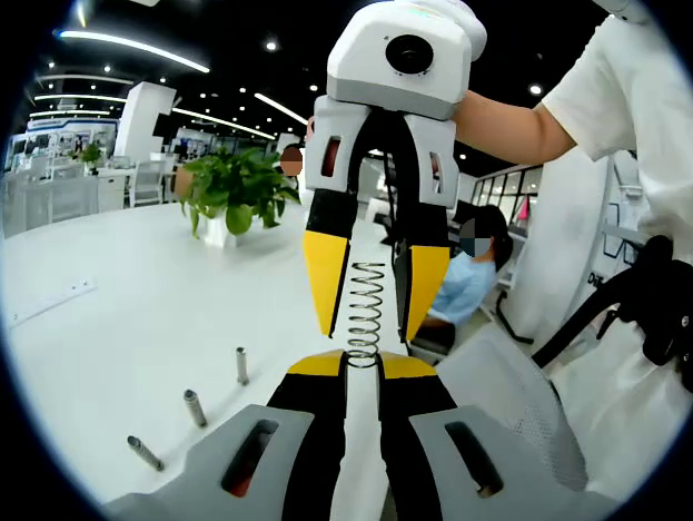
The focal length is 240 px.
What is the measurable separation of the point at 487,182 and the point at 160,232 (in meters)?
6.556

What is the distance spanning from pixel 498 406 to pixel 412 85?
28.2 cm

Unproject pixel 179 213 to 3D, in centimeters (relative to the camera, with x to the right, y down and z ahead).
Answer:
(-73.5, -19.9, 82.9)

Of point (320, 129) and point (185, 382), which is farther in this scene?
point (185, 382)

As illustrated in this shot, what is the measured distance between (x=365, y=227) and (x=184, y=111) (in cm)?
681.5

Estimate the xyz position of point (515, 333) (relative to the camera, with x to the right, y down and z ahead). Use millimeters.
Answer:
(1924, 860, 2095)

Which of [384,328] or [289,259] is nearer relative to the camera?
[384,328]

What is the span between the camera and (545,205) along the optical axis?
186.7 cm

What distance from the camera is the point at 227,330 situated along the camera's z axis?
1.103 feet

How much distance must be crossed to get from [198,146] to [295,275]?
6.471 metres

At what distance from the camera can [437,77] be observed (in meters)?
0.085

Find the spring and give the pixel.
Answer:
(364, 315)

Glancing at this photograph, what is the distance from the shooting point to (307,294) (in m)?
0.525

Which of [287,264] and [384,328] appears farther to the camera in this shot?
[287,264]

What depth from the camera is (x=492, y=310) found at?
270.3 cm

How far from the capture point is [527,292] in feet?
6.678

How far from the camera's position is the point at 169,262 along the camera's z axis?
457 mm

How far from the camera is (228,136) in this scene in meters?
5.275
